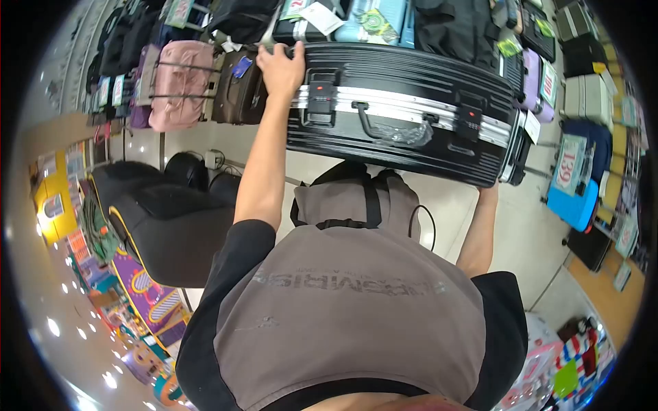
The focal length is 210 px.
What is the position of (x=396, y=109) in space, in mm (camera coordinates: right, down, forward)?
(126, -185, 370)

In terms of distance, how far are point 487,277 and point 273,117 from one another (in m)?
0.486

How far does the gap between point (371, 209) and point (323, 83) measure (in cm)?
28.7

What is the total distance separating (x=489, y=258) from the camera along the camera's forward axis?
0.390 meters

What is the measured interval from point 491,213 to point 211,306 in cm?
62.0

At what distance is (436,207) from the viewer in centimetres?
138.1

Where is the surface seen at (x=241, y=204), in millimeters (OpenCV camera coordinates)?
(-142, 0, 311)

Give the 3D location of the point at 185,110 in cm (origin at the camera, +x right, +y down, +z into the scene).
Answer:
(-73.3, -47.3, 79.2)

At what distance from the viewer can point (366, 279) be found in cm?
24.3

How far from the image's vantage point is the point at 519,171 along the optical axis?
69.1cm

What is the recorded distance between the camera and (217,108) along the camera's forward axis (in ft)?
3.037

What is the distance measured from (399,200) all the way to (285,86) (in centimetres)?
36.7

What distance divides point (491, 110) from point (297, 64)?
41.0 centimetres

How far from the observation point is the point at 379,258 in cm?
28.1

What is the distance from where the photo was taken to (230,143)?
74.05 inches

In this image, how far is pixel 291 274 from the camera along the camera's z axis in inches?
9.28

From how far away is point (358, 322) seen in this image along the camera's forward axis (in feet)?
0.592
